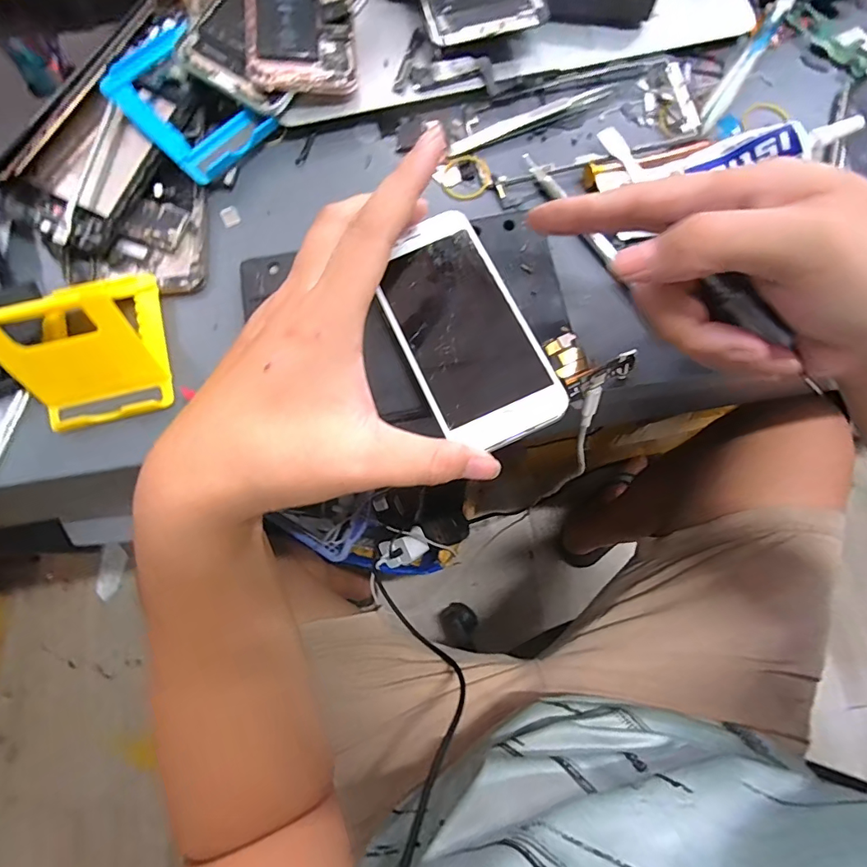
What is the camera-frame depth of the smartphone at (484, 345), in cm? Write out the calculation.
Opposite edges: (404, 236), (520, 439)
Real size across the line of sight ≈ 12.5 cm
Size in pixels = √((520 - 404)² + (439 - 236)²) = 234 px
Focal length ≈ 470 px
Distance from the camera = focal length · real size / size in pixels = 470 · 12.5 / 234 = 25.1 cm
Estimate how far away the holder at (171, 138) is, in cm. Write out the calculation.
Opposite edges: (129, 52), (236, 166)
Real size across the line of sight ≈ 9.9 cm
Size in pixels = √((236 - 129)² + (166 - 52)²) = 156 px
Distance from the camera = focal length · real size / size in pixels = 470 · 9.9 / 156 = 29.8 cm
